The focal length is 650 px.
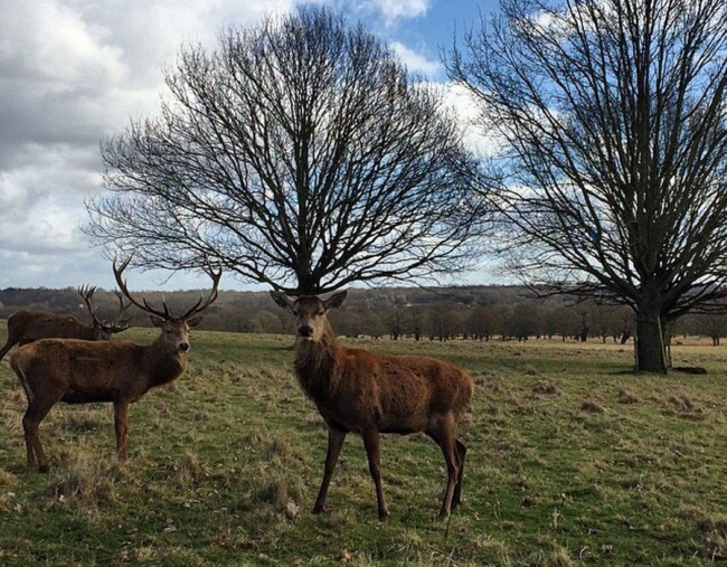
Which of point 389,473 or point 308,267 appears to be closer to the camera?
point 389,473

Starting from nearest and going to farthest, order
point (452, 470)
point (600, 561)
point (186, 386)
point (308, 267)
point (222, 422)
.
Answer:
point (600, 561), point (452, 470), point (222, 422), point (186, 386), point (308, 267)

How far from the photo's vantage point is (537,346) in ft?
144

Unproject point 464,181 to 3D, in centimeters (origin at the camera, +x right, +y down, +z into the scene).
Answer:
(363, -365, 2347)

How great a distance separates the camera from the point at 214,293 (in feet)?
33.7

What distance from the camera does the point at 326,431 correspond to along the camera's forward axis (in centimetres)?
1053

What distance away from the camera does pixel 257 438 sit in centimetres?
940

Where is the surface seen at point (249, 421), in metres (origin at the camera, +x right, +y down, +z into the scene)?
(-1.94, 2.35, 11.15)

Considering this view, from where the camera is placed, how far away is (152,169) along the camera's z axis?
80.0 ft

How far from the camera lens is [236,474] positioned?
25.0 ft

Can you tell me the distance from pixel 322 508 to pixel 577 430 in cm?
625

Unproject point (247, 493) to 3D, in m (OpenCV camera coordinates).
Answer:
(-1.21, 2.19, 6.81)

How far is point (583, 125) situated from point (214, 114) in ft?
44.0

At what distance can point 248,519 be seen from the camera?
6195 millimetres

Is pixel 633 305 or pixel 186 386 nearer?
pixel 186 386

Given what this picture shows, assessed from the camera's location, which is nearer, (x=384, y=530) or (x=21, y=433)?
(x=384, y=530)

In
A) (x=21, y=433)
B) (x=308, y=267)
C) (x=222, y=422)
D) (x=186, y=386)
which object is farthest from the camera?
(x=308, y=267)

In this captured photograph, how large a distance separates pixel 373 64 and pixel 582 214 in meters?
9.68

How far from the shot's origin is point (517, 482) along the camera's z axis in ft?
26.3

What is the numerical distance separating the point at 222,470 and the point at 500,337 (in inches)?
2134

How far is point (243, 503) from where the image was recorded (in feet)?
21.7

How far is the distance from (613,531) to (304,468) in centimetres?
365

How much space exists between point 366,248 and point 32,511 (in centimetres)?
2127
